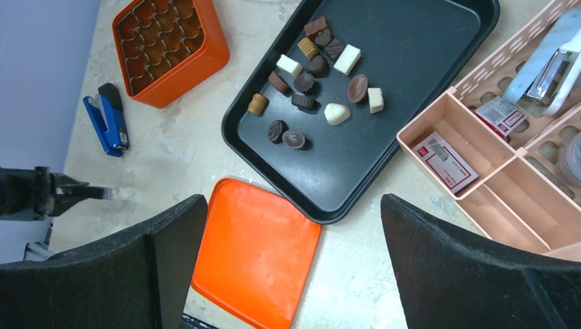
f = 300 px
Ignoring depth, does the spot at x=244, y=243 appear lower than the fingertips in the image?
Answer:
Yes.
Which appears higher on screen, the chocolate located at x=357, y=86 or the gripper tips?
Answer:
The chocolate located at x=357, y=86.
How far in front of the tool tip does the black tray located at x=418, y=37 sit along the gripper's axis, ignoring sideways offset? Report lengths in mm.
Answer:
290 mm.
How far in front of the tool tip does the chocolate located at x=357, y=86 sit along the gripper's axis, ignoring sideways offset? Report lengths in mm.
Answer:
243 mm.
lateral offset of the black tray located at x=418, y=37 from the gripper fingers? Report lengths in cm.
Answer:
Right by 16.0 cm.
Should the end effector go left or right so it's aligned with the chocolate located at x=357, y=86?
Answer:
Right.
